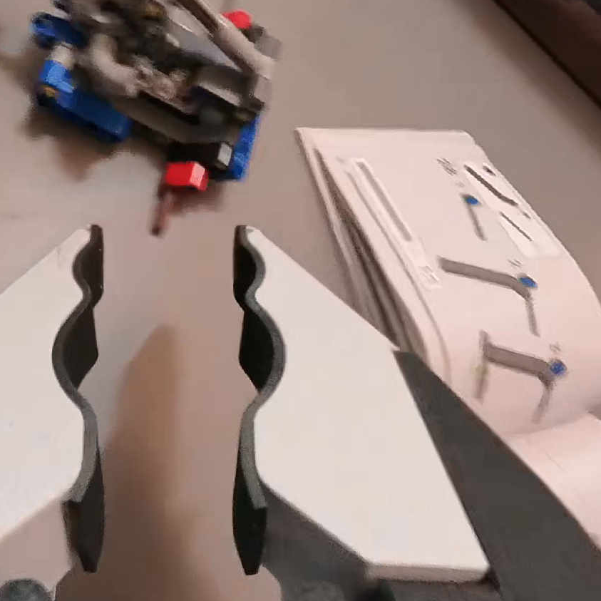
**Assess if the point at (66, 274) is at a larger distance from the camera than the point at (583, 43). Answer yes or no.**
no

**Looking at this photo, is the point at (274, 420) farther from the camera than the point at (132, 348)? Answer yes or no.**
no

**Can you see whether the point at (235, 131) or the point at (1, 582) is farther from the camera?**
the point at (235, 131)

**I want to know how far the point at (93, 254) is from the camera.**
roughly 115 mm

